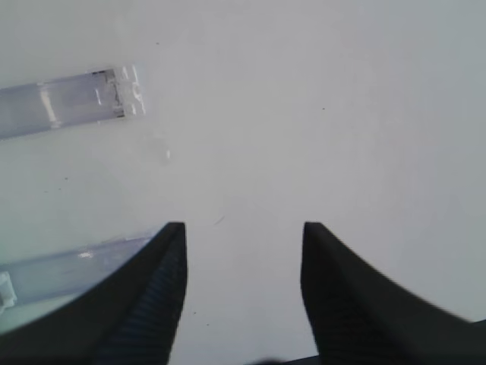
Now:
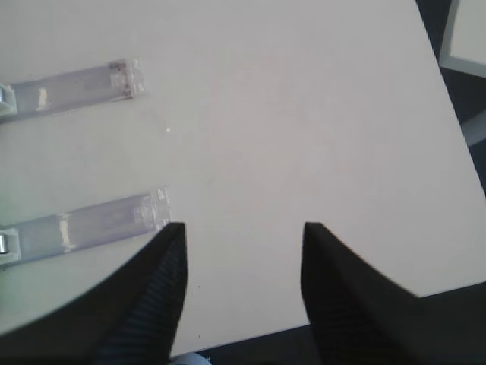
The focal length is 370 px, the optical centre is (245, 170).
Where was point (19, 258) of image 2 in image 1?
[14, 302]
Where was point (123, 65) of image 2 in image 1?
[111, 74]
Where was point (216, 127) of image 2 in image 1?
[227, 160]
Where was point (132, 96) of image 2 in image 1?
[126, 116]
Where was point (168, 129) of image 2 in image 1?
[170, 161]
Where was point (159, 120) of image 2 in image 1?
[159, 149]
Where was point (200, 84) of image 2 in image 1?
[210, 103]
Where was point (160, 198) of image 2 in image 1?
hidden
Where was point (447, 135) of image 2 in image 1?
out of view
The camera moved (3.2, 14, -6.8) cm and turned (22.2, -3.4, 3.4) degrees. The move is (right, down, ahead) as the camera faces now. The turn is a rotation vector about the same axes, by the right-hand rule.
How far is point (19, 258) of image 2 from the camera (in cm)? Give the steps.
Match in image 1: (14, 302)
Lens distortion: small
Without the rotation = (14, 302) rotated by (-22.2, 3.4, -3.4) degrees = (2, 509)
Disparity in y = 509 − 258 = 251 px
Pixels from centre = 509 − 170 = 339 px
Depth = (focal length × move down − pixels from centre × move ahead) / disparity = (370 × 14 − 339 × (-6.8)) / 251 = (5180 − (-2305.2)) / 251 = 7485.2 / 251 = 29.8 cm
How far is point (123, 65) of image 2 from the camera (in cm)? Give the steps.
Match in image 1: (111, 74)
Lens distortion: small
Without the rotation = (111, 74) rotated by (-22.2, 3.4, -3.4) degrees = (137, 227)
Disparity in y = 227 − 65 = 162 px
Pixels from centre = 227 − 170 = 57 px
Depth = (focal length × move down − pixels from centre × move ahead) / disparity = (370 × 14 − 57 × (-6.8)) / 162 = (5180 − (-387.6)) / 162 = 5567.6 / 162 = 34.4 cm
